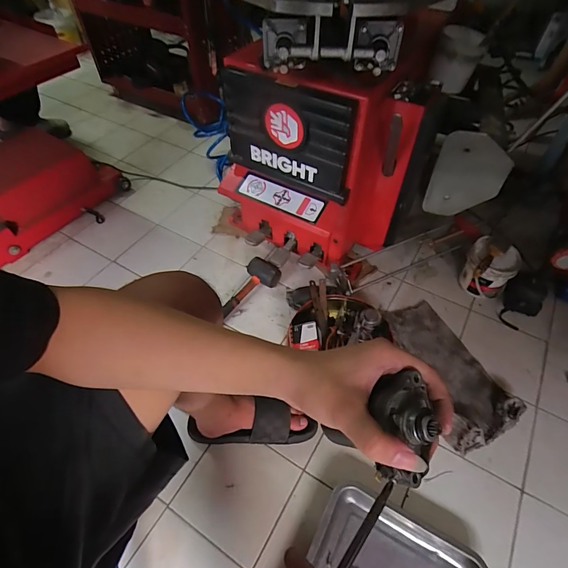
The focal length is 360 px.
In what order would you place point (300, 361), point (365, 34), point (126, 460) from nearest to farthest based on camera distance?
point (300, 361) → point (126, 460) → point (365, 34)

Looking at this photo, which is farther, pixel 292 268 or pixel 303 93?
pixel 292 268

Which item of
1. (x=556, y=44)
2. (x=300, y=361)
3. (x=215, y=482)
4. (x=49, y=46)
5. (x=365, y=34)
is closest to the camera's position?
(x=300, y=361)

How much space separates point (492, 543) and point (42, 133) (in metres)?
1.721

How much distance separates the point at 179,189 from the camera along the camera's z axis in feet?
4.295

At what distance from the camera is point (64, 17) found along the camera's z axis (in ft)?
6.150

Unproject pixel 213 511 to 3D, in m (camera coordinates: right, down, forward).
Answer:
(-0.140, 0.448, 0.709)

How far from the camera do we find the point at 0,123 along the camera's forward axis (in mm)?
1449

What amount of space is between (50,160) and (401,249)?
125.6cm

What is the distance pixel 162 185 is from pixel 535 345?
1.277m

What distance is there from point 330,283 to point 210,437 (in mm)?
528

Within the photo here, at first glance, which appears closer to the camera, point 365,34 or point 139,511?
point 139,511

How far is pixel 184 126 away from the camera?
1.533 m

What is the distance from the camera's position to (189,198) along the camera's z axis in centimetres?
129.3

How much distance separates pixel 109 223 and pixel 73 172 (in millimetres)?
268

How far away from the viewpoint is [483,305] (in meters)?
0.996

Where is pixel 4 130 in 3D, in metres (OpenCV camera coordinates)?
(-1.147, -0.631, 1.475)

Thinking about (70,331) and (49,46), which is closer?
(70,331)

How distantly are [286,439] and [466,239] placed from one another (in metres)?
0.745

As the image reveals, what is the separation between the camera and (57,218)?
1.228 m

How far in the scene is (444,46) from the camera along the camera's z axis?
2.794ft

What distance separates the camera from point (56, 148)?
1277 mm

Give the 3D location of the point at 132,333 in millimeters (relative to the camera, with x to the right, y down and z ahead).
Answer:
(-129, 42, 307)
